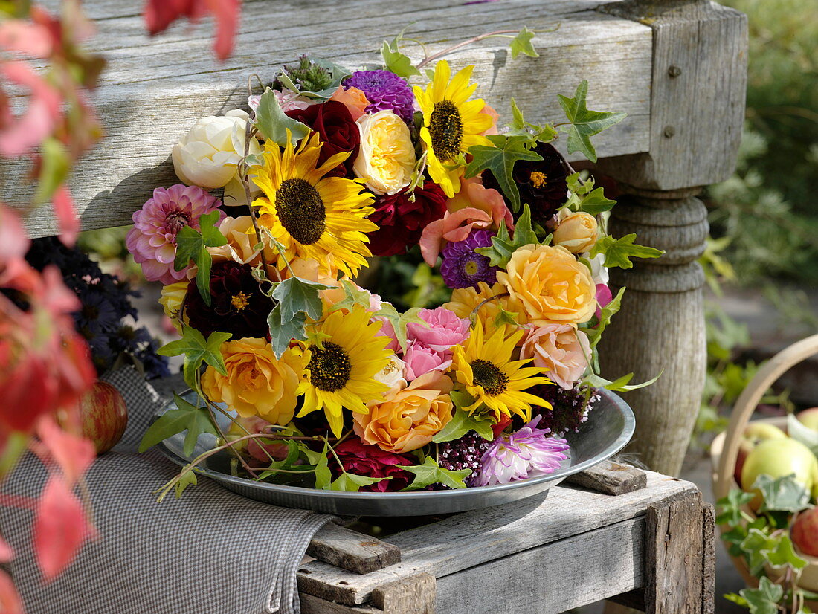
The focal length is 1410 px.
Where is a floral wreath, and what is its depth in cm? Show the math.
Position in the image: (343, 335)
Edges: (147, 278), (659, 253)
Apparent size = sqrt((659 - 147)^2 + (278 - 253)^2) = 513 px
Real size ≈ 36.0 cm
Depth = focal length * real size / apparent size = 1410 * 36.0 / 513 = 98.9 cm
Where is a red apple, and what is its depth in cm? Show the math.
Position in the image: (103, 416)
Edges: (100, 381), (105, 451)
Apparent size = sqrt((105 - 100)^2 + (451 - 381)^2) = 70 px
Real size ≈ 5.4 cm
Depth = focal length * real size / apparent size = 1410 * 5.4 / 70 = 108.8 cm
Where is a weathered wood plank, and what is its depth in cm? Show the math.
Position in the image: (491, 537)
Edges: (301, 589), (694, 485)
Apparent size = sqrt((694 - 301)^2 + (589 - 485)^2) = 407 px
Real size ≈ 28.6 cm
Depth = focal length * real size / apparent size = 1410 * 28.6 / 407 = 99.1 cm
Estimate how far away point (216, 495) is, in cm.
99.9
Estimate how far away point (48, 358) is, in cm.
57.7
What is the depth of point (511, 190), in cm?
103.4
